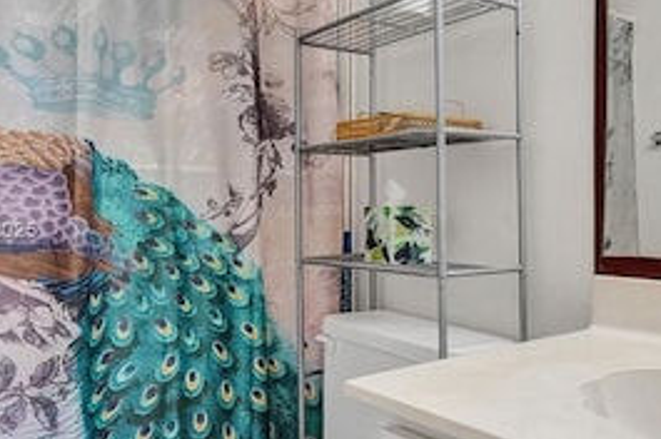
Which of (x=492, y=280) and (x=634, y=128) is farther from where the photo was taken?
(x=492, y=280)

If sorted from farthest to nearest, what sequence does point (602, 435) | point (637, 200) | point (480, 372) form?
point (637, 200)
point (480, 372)
point (602, 435)

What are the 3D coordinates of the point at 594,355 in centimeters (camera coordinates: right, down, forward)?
(44, 23, 99)

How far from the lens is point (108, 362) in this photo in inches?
66.9

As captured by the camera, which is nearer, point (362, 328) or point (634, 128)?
point (634, 128)

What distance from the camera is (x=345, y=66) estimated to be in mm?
2028

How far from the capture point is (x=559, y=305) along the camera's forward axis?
1296 mm

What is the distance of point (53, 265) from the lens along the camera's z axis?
167cm

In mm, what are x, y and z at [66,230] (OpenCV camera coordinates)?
(-557, 28, 1682)

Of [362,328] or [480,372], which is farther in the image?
[362,328]

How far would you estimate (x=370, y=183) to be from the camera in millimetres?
1953

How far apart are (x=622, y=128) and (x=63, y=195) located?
4.13ft

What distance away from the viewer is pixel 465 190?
1.56 meters

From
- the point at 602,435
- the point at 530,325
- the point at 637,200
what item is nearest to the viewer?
the point at 602,435

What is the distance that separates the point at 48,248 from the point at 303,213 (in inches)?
23.4

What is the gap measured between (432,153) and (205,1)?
714mm

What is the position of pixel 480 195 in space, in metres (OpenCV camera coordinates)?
(0.37, -0.06, 1.51)

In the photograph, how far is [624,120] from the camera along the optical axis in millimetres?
1134

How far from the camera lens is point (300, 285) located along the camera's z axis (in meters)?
1.90

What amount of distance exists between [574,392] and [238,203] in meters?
1.22

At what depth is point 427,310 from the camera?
67.2 inches

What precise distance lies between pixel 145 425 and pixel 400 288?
697 millimetres

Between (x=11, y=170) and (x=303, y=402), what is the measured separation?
881 mm
